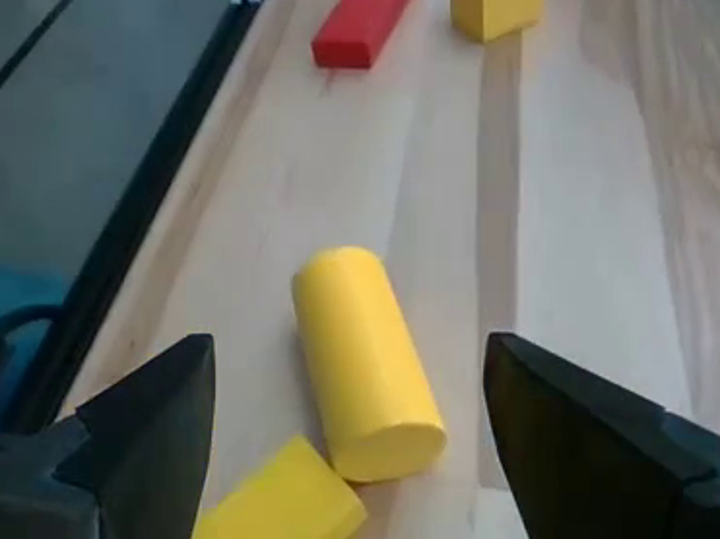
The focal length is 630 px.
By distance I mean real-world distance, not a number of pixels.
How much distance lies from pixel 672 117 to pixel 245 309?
0.17 meters

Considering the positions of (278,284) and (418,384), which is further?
(278,284)

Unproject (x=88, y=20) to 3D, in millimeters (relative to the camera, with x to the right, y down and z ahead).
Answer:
(-1001, -919, 2197)

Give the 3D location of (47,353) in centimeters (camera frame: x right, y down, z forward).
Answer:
(-11.1, 3.0, 21.3)

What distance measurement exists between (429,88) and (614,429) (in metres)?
0.23

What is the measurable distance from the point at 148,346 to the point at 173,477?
0.14 m

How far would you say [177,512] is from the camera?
0.267 feet

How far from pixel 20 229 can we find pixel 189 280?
149.2 centimetres

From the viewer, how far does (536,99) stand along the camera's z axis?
26.5cm

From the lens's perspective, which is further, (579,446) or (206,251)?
(206,251)

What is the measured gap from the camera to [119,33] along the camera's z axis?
209.1 centimetres

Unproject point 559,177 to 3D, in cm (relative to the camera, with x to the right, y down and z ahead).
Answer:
(7.0, -3.3, 23.4)

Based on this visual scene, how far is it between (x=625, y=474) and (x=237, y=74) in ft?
0.94

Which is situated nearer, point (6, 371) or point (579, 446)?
point (579, 446)

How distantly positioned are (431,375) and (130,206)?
14.8 centimetres

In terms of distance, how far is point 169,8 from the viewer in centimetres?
214.4

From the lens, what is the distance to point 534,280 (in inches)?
8.16

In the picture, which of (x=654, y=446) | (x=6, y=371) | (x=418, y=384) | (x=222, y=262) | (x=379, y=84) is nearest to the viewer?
(x=654, y=446)

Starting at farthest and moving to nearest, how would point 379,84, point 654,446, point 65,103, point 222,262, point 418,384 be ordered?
point 65,103, point 379,84, point 222,262, point 418,384, point 654,446

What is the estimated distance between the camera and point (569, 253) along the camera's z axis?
0.21 m

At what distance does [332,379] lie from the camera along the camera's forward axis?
0.17m

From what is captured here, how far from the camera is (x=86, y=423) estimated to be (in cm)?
6.9

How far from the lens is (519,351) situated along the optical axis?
99mm
